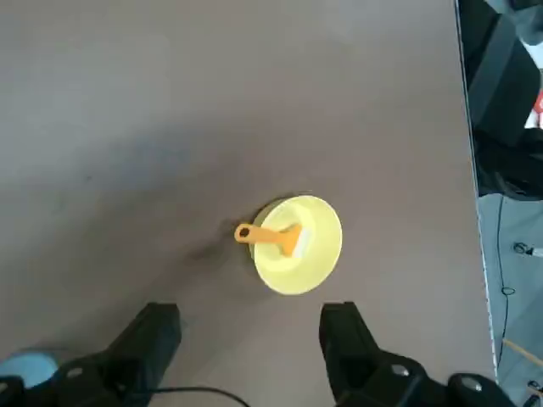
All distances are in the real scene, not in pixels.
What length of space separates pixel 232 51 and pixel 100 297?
0.294m

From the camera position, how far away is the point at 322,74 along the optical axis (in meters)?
0.405

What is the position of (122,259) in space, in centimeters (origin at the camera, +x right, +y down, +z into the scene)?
(-15.7, 5.5, 33.9)

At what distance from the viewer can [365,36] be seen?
42.3cm

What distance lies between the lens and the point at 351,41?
41.6cm

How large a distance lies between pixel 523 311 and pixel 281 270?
272.5 centimetres

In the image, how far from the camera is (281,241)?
39.5 centimetres

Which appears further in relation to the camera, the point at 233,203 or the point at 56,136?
the point at 233,203

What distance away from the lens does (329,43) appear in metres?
0.402

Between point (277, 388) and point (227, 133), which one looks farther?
point (277, 388)

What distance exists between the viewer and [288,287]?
1.302 feet

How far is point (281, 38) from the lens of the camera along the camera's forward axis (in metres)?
0.374

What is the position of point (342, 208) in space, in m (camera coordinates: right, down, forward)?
(0.095, 0.002, 0.457)

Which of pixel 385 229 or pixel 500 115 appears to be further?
pixel 500 115

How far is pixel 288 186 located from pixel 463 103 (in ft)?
1.125

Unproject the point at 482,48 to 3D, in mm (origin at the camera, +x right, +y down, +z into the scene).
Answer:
(450, -343, 703)

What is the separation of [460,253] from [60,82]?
2.121 feet

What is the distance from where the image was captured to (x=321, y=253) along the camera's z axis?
42.2 cm

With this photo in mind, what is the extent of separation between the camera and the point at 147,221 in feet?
1.127

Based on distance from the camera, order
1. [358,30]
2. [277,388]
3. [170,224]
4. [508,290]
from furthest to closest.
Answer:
[508,290], [277,388], [358,30], [170,224]

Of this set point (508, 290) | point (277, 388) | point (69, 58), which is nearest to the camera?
point (69, 58)

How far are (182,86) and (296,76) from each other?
0.446 ft

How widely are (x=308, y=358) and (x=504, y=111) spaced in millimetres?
1014
